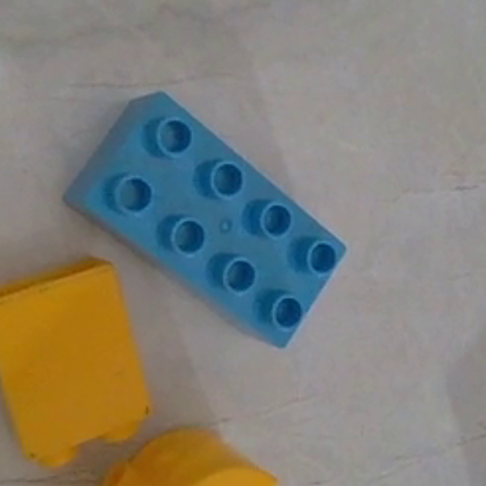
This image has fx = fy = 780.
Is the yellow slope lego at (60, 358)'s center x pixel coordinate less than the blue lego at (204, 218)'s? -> Yes.
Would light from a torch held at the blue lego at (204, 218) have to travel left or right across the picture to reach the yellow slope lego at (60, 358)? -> Left.
